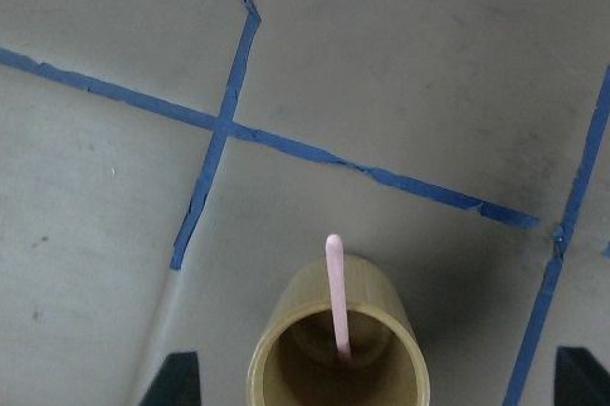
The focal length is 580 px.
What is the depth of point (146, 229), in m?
0.394
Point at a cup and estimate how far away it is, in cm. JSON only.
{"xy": [312, 404], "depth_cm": 32.1}
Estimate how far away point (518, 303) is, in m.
0.383
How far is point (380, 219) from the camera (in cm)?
38.7
